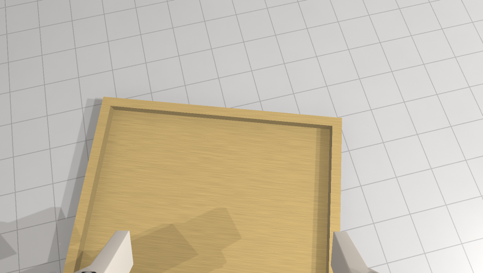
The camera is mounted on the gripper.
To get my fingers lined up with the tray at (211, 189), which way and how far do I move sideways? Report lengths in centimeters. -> For the tray at (211, 189): 2 cm left.
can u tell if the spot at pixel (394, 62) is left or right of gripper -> Right, as far as I can tell.
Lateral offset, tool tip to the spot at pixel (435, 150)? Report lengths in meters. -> 0.15 m right, approximately.
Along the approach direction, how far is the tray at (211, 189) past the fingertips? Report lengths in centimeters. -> About 8 cm, forward only.
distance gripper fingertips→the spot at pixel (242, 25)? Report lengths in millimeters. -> 196 mm, roughly.
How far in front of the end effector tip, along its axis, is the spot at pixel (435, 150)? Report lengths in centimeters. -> Around 10 cm to go.
